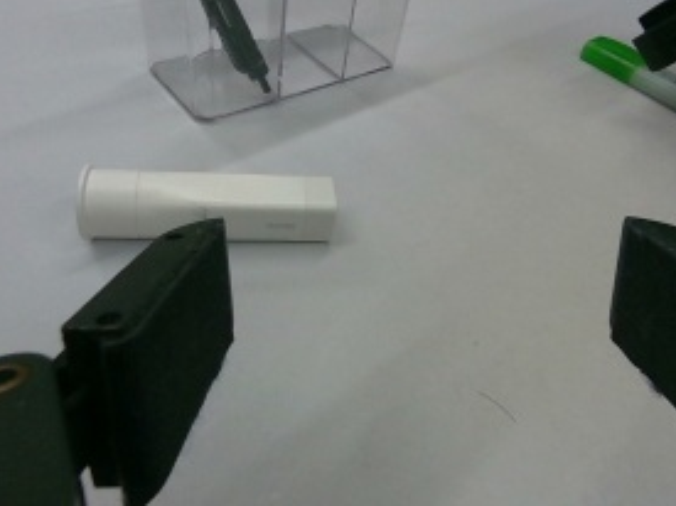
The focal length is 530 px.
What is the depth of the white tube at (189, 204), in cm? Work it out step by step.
True size ~ 8.6 cm
Endpoints: (77, 203), (335, 207)
Size in the image = sqrt((335 - 77)**2 + (207 - 203)**2) = 258 px
Depth = focal length * true size / size in the image = 530 * 8.6 / 258 = 17.7 cm
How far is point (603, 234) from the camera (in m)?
0.24
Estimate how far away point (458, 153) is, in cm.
26.6
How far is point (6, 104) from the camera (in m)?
0.23
